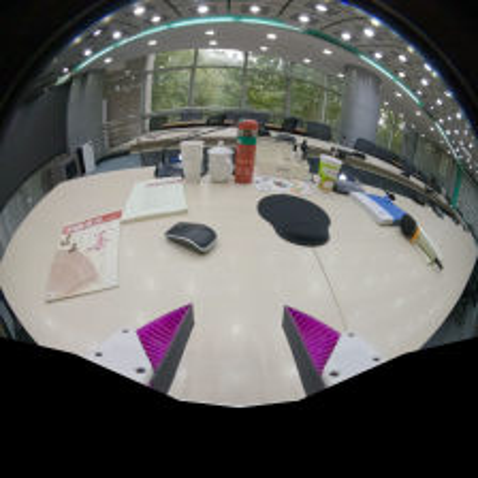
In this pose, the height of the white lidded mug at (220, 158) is 5 inches.
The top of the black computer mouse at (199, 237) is 1 inch above the tabletop.
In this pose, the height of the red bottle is 8 inches.
